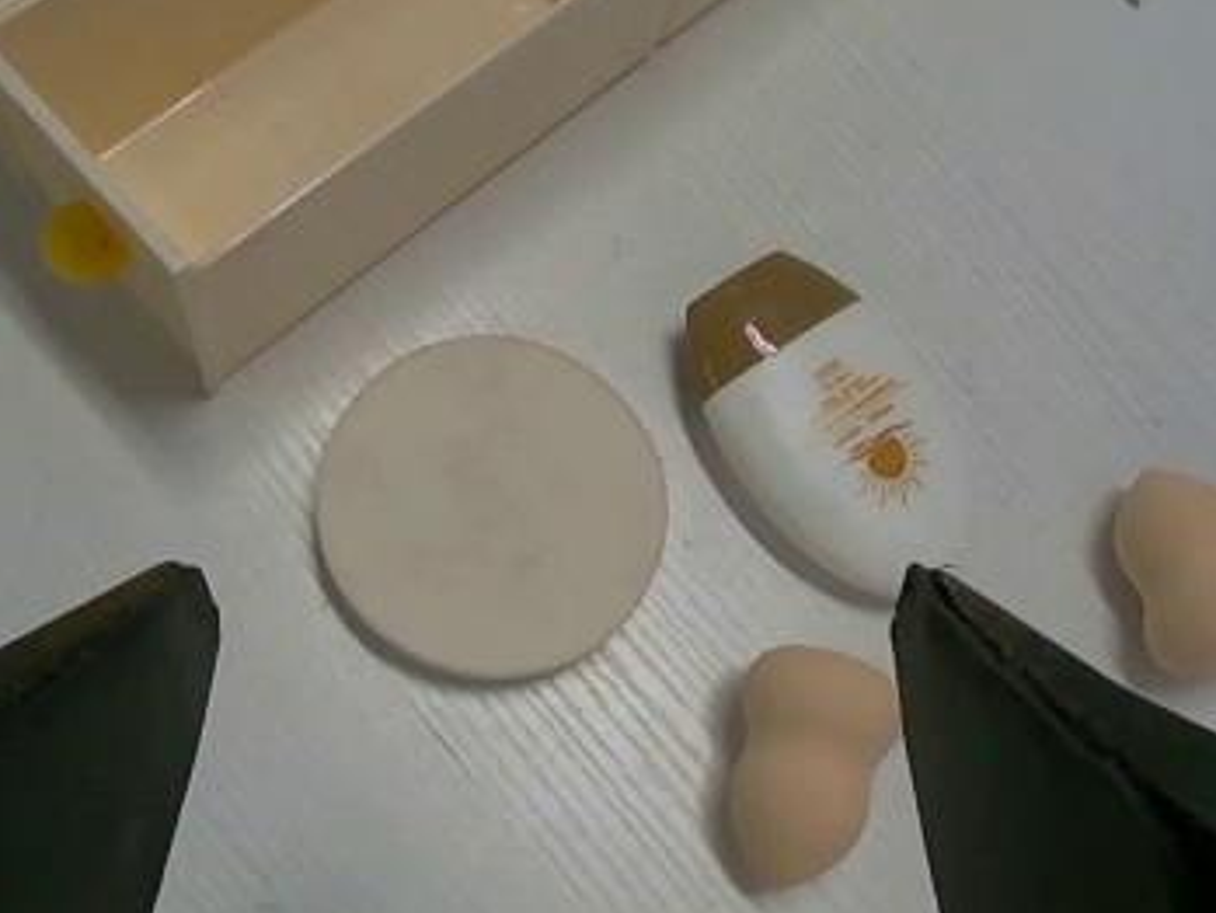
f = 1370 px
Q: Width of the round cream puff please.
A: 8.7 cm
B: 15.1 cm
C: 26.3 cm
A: A
